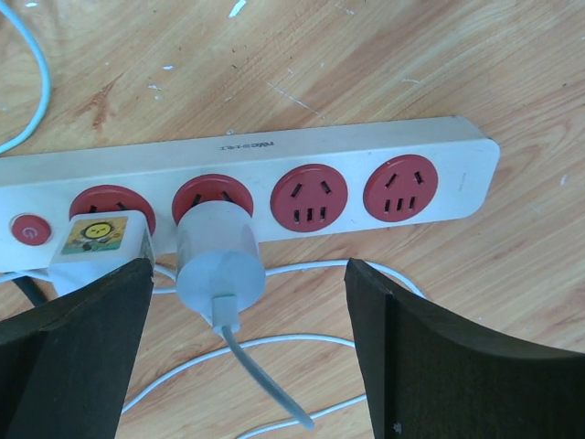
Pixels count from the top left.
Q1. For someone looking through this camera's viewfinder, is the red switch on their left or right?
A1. Left

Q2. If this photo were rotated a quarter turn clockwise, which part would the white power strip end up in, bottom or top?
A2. Top

